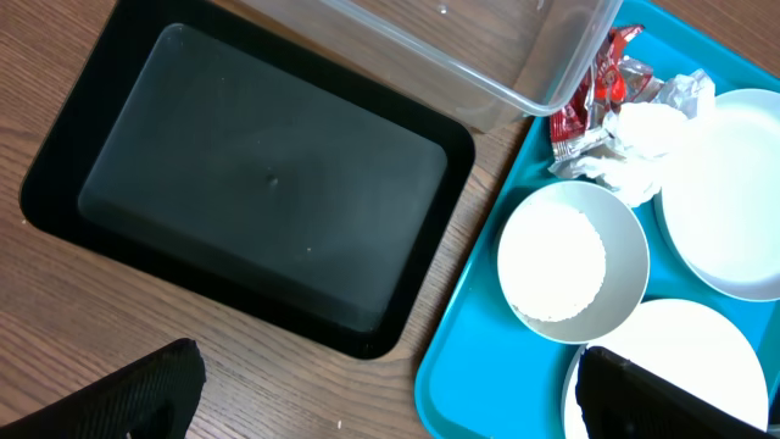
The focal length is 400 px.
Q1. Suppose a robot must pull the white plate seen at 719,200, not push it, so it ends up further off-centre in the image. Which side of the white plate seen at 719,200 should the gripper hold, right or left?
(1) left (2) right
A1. 2

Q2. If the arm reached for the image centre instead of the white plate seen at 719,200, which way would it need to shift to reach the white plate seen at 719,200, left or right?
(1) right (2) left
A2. 1

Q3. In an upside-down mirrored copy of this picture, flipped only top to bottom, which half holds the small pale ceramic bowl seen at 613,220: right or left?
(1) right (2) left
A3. 1

